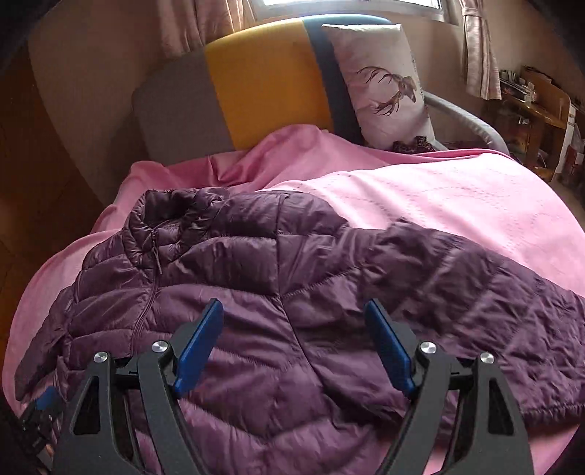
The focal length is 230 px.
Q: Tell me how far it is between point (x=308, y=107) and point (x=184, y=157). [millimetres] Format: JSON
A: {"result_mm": 533}
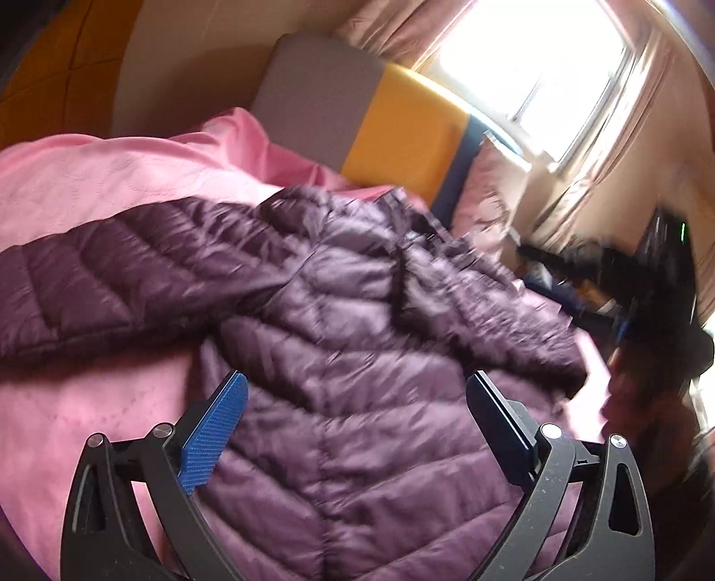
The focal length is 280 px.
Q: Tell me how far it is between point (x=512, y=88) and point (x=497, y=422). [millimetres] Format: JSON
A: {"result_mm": 1789}
